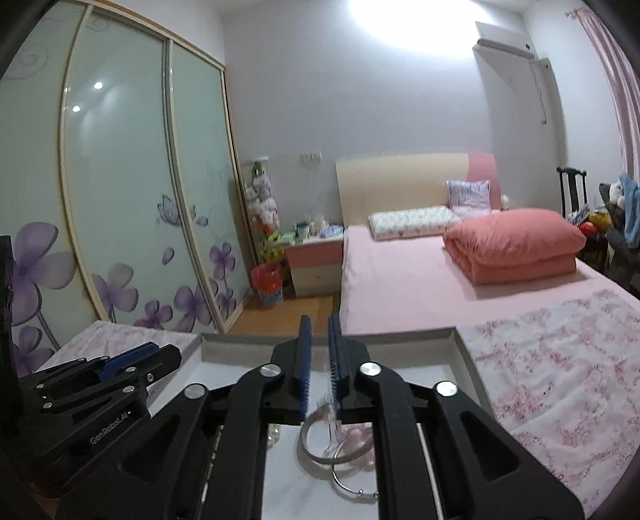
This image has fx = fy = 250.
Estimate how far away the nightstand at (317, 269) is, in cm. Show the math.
Actual size ≈ 47.0 cm
Edges: (313, 237), (321, 294)
Apparent size = √((321 − 313)² + (294 − 237)²) = 58 px
Depth = focal length × actual size / apparent size = 250 × 47.0 / 58 = 202.6 cm
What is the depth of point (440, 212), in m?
1.718
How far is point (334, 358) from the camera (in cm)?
8.7
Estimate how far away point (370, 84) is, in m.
1.699
